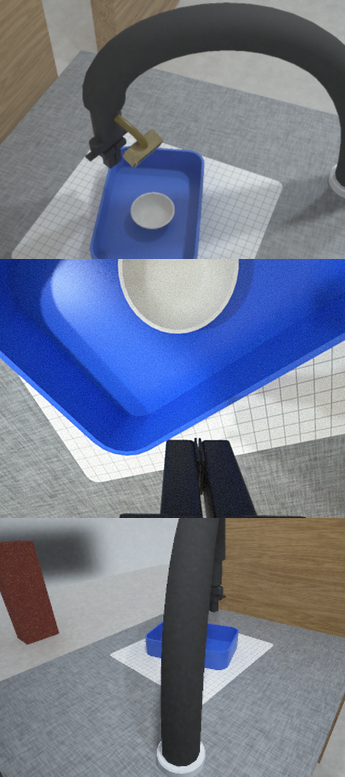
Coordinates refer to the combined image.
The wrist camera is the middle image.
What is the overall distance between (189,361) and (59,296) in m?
0.13

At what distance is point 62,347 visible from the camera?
0.20 meters

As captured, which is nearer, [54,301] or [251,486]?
[54,301]

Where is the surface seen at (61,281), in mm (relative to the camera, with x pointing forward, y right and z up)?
(175, -98, 93)

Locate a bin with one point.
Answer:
(148, 367)

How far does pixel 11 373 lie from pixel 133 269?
0.577 ft

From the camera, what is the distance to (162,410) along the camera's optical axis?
215 millimetres

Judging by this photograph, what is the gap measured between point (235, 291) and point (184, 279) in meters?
0.05

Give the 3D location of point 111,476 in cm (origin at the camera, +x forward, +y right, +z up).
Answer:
(27.9, -8.6, -12.4)

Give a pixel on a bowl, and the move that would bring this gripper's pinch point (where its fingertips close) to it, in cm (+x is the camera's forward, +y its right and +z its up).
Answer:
(178,290), offset (6.7, -0.8, 11.7)

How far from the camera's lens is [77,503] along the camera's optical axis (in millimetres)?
308

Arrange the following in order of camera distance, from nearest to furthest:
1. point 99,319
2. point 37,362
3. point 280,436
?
point 37,362, point 99,319, point 280,436

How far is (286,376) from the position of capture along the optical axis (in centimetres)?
20.5

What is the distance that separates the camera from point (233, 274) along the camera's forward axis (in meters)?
0.14

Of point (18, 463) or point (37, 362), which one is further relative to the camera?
point (18, 463)

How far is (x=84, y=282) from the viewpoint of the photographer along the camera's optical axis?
0.570 feet

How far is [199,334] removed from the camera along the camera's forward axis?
0.617 ft

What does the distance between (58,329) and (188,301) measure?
12.7 centimetres

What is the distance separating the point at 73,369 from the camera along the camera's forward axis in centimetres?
19.9
